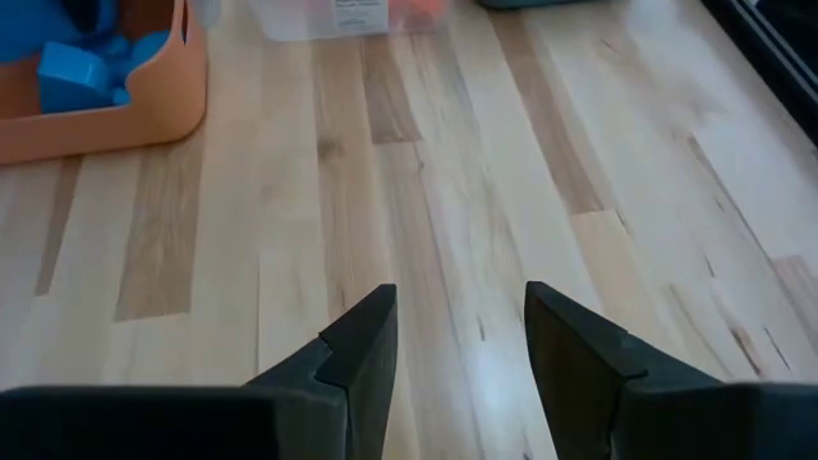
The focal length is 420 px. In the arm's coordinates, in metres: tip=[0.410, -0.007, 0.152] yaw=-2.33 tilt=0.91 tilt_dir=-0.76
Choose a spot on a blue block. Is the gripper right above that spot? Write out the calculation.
Blue block: at (72, 72)
Where the gripper would land: (434, 402)
Gap right in the picture ≈ -0.240 m
Gap up in the picture ≈ 0.192 m
Picture right, in the arm's axes = (cos(yaw), sin(yaw)) = (cos(-2.33), sin(-2.33)) = (-0.688, -0.725)
Picture up, in the arm's axes = (-sin(yaw), cos(yaw)) = (0.725, -0.688)
Move = gap right × picture right + gap up × picture up = -0.240 × (-0.688, -0.725) + 0.192 × (0.725, -0.688) = (0.304, 0.042) m
Goal = tip + move = (0.410, -0.007) + (0.304, 0.042) = (0.714, 0.035) m
Distance to move = √(0.304² + 0.042²) = 0.307 m
Lined up (within 0.02 m)? 0.307 ≥ 0.02, so no
